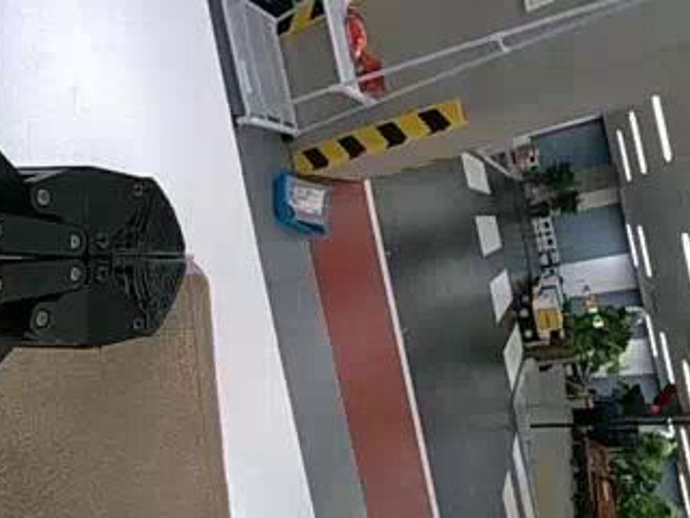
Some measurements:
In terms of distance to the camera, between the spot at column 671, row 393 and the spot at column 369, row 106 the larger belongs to the spot at column 671, row 393.
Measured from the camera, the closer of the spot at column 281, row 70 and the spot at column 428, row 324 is the spot at column 281, row 70.
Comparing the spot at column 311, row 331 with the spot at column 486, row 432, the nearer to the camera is the spot at column 311, row 331.
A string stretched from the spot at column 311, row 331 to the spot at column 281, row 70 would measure 1.18 metres.
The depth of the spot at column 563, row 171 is 13.33 metres.
